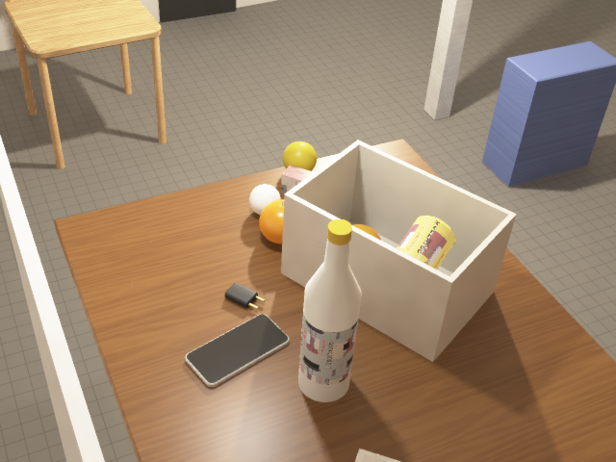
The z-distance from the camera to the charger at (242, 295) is 1.30 m.
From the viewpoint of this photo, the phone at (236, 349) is 1.22 m away.
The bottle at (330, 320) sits 1.05 m from the camera.
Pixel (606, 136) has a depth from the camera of 3.18 m.
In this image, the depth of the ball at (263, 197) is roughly 1.43 m.
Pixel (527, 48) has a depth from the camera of 3.71 m.
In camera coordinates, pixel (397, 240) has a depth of 1.42 m.
